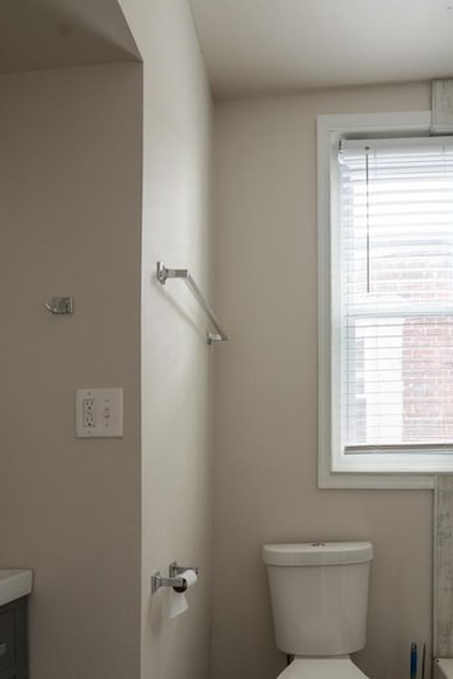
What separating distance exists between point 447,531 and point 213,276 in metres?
1.34

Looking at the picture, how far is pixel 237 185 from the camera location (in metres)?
2.58

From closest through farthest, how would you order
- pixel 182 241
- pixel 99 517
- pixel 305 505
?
pixel 99 517
pixel 182 241
pixel 305 505

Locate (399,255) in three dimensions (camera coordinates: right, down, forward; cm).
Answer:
(68, -32, 251)

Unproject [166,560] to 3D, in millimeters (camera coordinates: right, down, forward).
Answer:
(-163, 603, 1572)

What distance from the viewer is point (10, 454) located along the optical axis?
1442mm

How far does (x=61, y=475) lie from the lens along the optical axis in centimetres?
141

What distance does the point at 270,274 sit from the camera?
2.50 m

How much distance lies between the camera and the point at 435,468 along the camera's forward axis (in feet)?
7.55

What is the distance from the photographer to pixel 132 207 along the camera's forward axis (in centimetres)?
151

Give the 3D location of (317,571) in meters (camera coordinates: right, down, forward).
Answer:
(0.32, 0.82, 2.02)

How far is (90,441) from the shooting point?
1417 mm

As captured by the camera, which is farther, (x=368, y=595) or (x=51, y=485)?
(x=368, y=595)

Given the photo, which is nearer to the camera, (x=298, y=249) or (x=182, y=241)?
(x=182, y=241)

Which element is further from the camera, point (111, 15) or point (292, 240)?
point (292, 240)

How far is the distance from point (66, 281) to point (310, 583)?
1.31 metres

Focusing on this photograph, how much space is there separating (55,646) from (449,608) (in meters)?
1.53

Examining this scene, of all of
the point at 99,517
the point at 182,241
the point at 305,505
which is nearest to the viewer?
the point at 99,517

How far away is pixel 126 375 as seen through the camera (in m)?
1.43

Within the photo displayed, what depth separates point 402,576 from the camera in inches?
86.8

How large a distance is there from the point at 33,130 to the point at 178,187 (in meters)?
0.47

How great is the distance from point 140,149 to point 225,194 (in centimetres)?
106

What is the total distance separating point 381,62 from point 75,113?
1.37m
